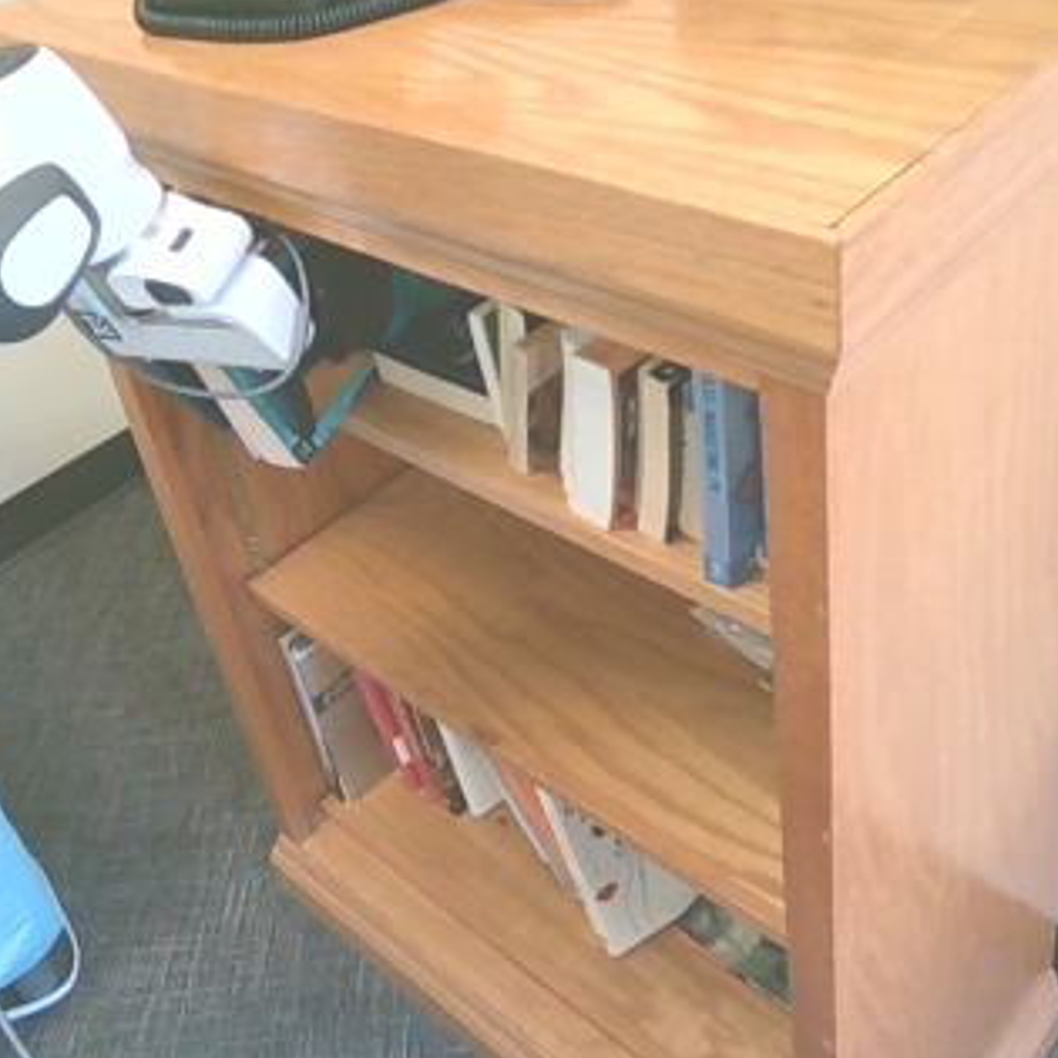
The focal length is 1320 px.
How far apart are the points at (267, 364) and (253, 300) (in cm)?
5.7
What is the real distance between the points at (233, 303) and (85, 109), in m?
0.146
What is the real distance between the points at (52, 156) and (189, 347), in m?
0.185
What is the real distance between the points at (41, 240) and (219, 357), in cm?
18.2
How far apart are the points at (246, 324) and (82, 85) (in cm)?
17.3
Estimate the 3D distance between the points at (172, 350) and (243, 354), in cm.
6.8
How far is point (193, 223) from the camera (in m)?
0.845
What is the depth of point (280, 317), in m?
0.855
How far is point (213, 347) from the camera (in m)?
0.892
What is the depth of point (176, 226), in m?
0.842
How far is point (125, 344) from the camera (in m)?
0.942
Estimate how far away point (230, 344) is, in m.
0.879
